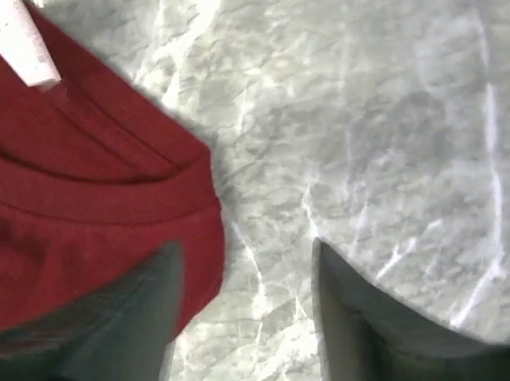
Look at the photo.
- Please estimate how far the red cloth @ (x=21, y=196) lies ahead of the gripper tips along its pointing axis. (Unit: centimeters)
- About 3.3 cm, forward only.
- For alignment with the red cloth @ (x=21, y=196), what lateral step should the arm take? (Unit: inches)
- My estimate is 3.5 in left.
